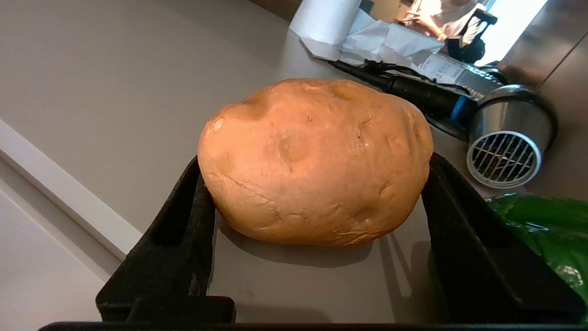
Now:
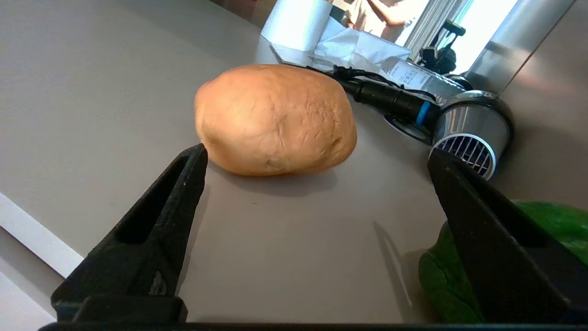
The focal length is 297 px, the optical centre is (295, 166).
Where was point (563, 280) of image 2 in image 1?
on the gripper
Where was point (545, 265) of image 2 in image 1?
on the gripper
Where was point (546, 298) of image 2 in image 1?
on the gripper
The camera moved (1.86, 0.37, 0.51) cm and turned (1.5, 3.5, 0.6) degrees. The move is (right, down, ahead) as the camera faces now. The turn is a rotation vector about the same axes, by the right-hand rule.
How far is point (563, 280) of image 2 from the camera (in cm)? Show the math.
In image 1: it moves with the camera, so can't triangulate
Estimated depth: about 6.6 cm
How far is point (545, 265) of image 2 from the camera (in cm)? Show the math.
In image 1: it moves with the camera, so can't triangulate
Estimated depth: about 7.0 cm
